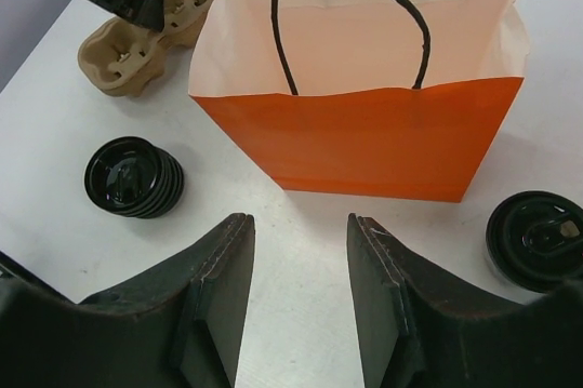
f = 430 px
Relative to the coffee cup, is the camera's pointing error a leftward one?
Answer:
Yes
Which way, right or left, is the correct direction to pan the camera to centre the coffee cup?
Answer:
Right
